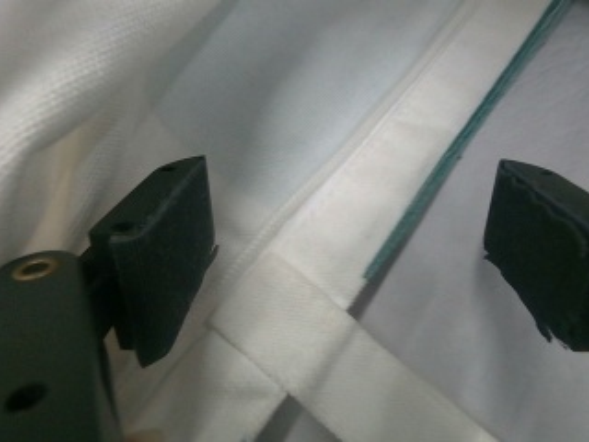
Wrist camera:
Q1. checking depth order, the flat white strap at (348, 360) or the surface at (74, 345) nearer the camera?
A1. The surface at (74, 345).

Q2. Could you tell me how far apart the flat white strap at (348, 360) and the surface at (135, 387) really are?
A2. 5.0 cm.

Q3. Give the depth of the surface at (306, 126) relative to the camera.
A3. 12.9 cm.

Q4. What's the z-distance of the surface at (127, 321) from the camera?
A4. 7.6 cm.

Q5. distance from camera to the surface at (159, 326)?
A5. 7.8 cm.

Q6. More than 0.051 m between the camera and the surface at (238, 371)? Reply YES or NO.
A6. YES.

